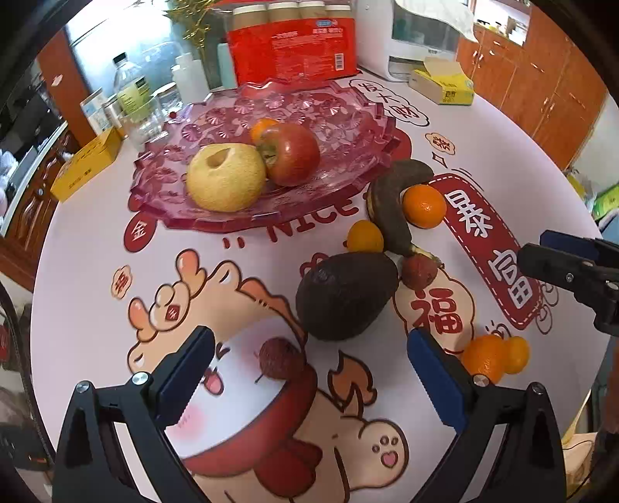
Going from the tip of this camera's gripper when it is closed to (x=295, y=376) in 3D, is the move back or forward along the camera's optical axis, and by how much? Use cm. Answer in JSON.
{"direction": "forward", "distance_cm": 2.8}

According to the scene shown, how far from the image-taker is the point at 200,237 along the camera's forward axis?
0.735 ft

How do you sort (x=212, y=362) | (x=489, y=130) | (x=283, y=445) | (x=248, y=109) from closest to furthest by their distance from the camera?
(x=283, y=445)
(x=212, y=362)
(x=248, y=109)
(x=489, y=130)

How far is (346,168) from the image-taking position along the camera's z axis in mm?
217

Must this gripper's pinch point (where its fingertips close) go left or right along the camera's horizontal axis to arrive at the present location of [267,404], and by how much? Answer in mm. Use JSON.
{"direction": "left", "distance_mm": 31}

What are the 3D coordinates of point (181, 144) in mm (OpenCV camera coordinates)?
(-157, -147, 239)

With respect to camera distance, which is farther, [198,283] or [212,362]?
[198,283]

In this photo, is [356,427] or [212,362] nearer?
[356,427]

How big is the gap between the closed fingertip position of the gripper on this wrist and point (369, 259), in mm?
61

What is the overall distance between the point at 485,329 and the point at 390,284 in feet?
0.390

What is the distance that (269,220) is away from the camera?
0.471 ft

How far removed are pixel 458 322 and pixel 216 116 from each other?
0.373 m

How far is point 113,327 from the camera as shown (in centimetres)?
18.0

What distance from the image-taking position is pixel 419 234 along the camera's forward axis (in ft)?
0.711

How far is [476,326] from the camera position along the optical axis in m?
0.172

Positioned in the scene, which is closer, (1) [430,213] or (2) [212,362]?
(2) [212,362]

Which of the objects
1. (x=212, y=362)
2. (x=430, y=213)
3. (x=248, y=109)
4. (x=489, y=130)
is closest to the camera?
(x=212, y=362)

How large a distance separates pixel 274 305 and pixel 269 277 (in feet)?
0.083

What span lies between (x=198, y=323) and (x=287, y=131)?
0.618 ft

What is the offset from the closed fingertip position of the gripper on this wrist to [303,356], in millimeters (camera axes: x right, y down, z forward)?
(-4, 36, 41)

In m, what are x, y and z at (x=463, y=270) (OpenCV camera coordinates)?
(0.152, 0.008, 0.198)

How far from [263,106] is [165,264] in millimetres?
245

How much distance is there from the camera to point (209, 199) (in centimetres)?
17.7

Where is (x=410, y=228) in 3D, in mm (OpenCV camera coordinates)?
(102, -34, 221)

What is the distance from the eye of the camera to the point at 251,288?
0.648 feet

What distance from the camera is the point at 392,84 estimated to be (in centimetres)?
40.1

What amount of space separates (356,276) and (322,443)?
127 millimetres
